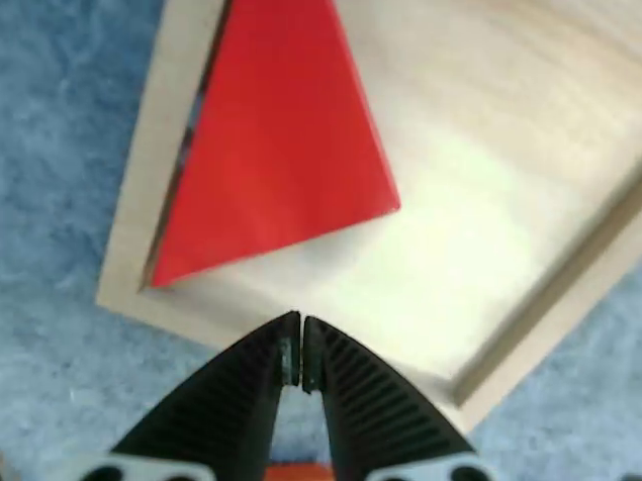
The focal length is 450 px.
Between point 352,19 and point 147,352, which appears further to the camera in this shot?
point 147,352

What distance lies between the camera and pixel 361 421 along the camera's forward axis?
0.282ft

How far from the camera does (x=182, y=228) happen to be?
0.116m

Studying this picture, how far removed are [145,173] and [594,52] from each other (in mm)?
100

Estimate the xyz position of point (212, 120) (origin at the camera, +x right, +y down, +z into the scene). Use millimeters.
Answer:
(-24, -26, 101)

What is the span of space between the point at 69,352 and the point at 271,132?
101 mm

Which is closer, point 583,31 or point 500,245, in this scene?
point 583,31

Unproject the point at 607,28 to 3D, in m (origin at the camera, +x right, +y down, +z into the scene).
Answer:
(0.054, -0.040, 0.085)

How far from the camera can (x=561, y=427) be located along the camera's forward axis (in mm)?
156

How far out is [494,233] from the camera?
0.117 metres

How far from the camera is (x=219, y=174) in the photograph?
10.8cm

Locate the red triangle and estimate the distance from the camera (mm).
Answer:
[270,171], 107 mm

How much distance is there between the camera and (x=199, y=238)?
0.117 meters

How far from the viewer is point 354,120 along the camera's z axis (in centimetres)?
10.0

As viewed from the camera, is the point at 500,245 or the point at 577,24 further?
the point at 500,245

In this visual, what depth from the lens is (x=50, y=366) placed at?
0.150 m

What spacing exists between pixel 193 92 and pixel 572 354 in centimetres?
13.0

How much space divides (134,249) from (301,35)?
6.5cm
